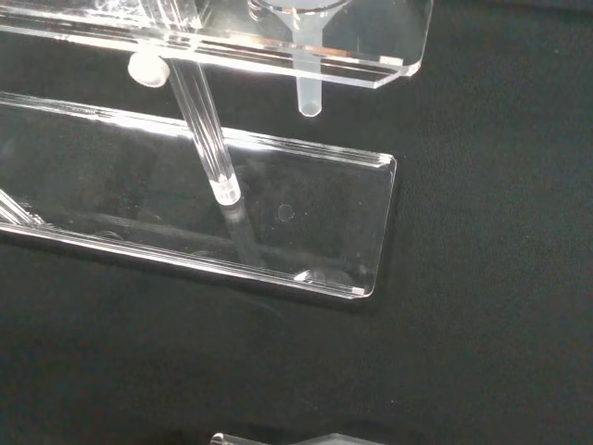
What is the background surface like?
Plain, black and matte
Any idea how far the spot at pixel (269, 151) is from the funnel stem near (308, 88)? Measure in centimeters. Answer in JSON.
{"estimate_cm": 14.2}
Based on this photo, what's the distance between the spot at pixel (15, 22) and the spot at pixel (546, 42)? Measure in centimeters. Answer in JSON.
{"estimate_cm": 34.7}
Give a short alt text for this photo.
A clear plastic rack holds a funnel and a glass tube above a dark surface.
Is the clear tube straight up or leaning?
Leaning at an angle
